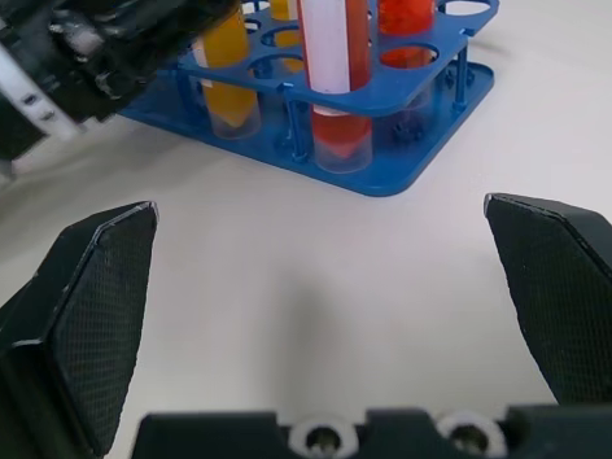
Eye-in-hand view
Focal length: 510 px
the depth at the spot at pixel <390, 108>? Answer: About 0.201m.
Depth of the spot at pixel <46, 12> from the viewer? Answer: It's roughly 0.177m from the lens.
What's the camera depth reading for the spot at pixel <459, 154>? Answer: Looks like 0.238m.
Which of the two, the spot at pixel <17, 87> or the spot at pixel <180, 77>, is further from the camera? Answer: The spot at pixel <180, 77> is more distant.
The spot at pixel <17, 87> and the spot at pixel <180, 77>: distance? Answer: Best guess: 0.088m.
Estimate the distance that separates the spot at pixel <292, 140> and the spot at pixel <240, 344>. Answer: My estimate is 0.103m.
I'd like the distance from the camera to the spot at pixel <240, 344>. Answer: 0.173m.
